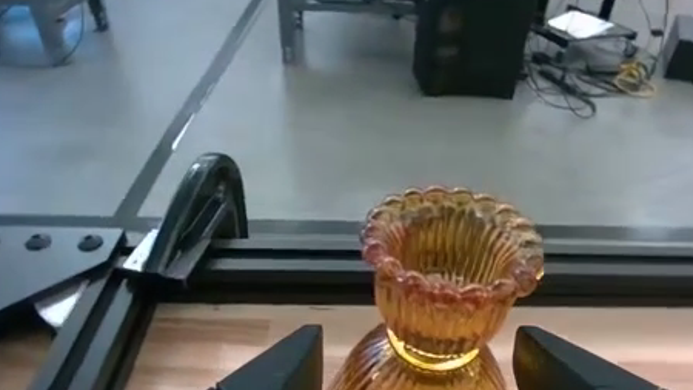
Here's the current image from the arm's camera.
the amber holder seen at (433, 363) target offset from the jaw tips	3 mm right, then 5 mm down, then 1 mm forward.
